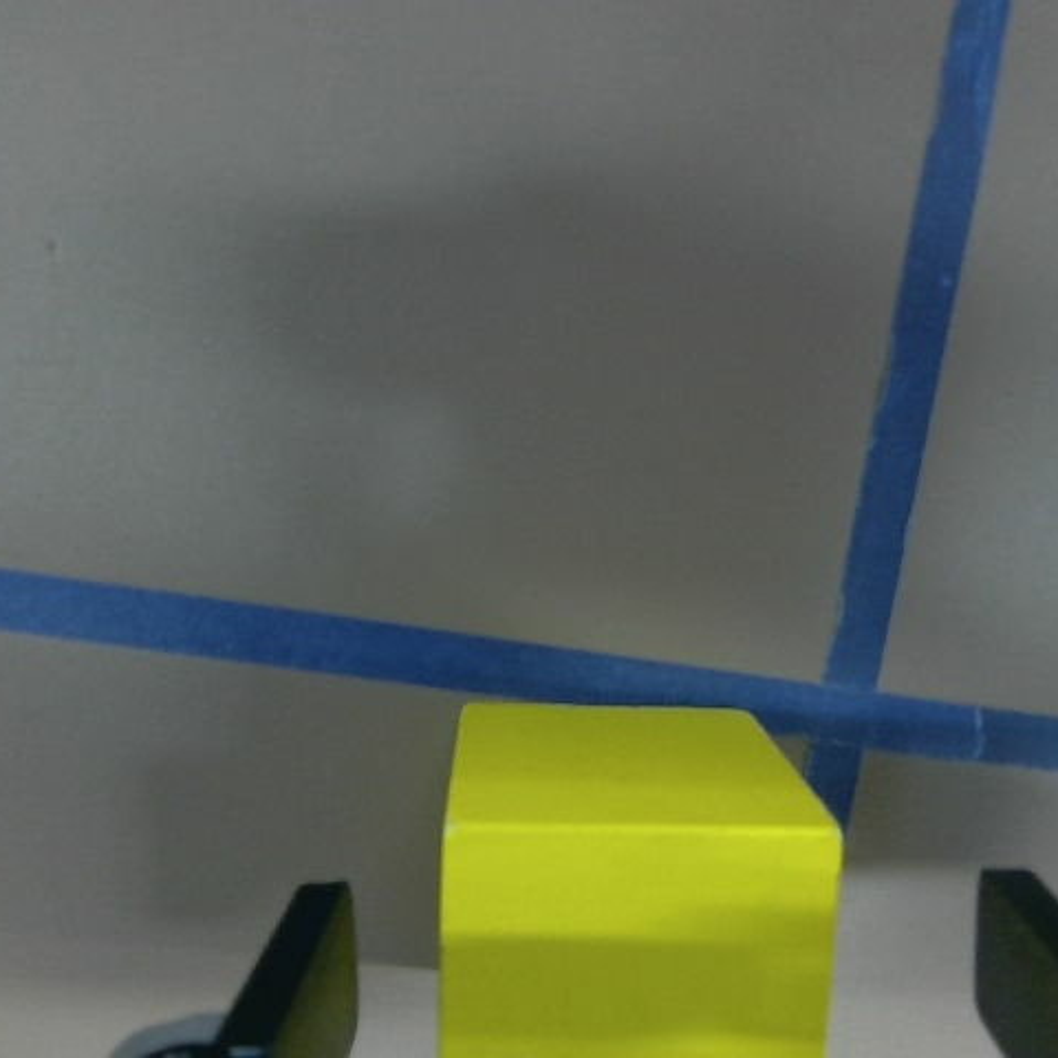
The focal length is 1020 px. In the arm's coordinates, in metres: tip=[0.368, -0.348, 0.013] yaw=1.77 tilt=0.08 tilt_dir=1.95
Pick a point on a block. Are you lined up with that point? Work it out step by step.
Block: at (638, 880)
Going straight down, the gripper lands at: (658, 899)
Offset right in the picture ≈ -0.007 m
Offset up in the picture ≈ 0.020 m
Picture right, in the arm's axes = (cos(yaw), sin(yaw)) = (cos(1.77), sin(1.77)) = (-0.198, 0.980)
Picture up, in the arm's axes = (-sin(yaw), cos(yaw)) = (-0.980, -0.198)
Move = offset right · picture right + offset up · picture up = -0.007 · (-0.198, 0.980) + 0.020 · (-0.980, -0.198) = (-0.018, -0.011) m
Goal = tip + move = (0.368, -0.348) + (-0.018, -0.011) = (0.350, -0.359) m
Length of the move = √((-0.018)² + (-0.011)²) = 0.021 m
Lined up (within 0.02 m)? 0.021 ≥ 0.02, so no
